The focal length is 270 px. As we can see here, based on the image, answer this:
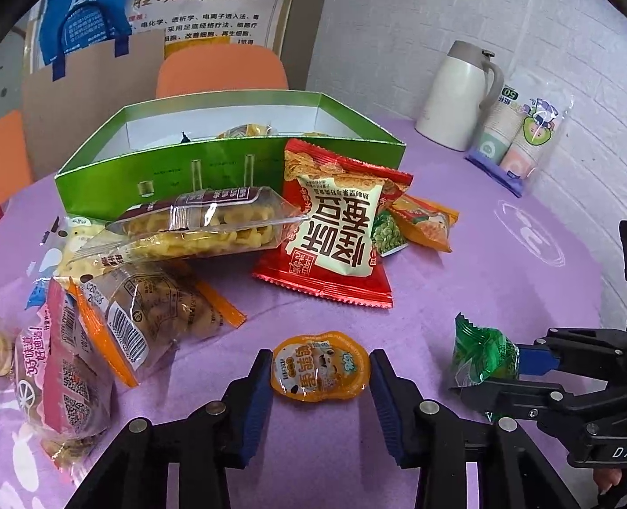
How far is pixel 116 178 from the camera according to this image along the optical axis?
0.466 feet

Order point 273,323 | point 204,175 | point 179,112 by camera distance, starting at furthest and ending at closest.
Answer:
point 179,112
point 204,175
point 273,323

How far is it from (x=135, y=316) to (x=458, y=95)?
24.09 inches

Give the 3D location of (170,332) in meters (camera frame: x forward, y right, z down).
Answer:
(0.112, -0.069, 0.035)

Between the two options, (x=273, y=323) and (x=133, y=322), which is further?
(x=273, y=323)

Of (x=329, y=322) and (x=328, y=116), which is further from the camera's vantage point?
(x=328, y=116)

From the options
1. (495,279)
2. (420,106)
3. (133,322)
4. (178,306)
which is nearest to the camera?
(133,322)

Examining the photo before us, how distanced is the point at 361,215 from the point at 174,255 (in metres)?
0.096

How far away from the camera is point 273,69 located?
0.610 m

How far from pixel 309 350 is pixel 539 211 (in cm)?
54.3

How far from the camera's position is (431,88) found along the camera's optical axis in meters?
0.473

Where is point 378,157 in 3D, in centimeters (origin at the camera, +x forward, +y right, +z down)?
(20.8, 5.2, -8.1)

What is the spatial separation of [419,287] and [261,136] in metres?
0.152

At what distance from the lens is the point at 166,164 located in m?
0.152

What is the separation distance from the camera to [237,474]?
0.085m

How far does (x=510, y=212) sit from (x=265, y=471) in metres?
0.444

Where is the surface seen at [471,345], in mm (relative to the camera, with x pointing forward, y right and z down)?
(106, 74, 41)

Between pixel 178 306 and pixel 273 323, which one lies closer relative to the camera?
pixel 178 306

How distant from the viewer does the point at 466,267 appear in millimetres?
214

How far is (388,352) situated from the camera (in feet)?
0.469

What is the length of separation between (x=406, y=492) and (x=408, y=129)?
62.7 centimetres

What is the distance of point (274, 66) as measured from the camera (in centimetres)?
60.9

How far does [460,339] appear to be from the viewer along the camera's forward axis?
0.372 feet
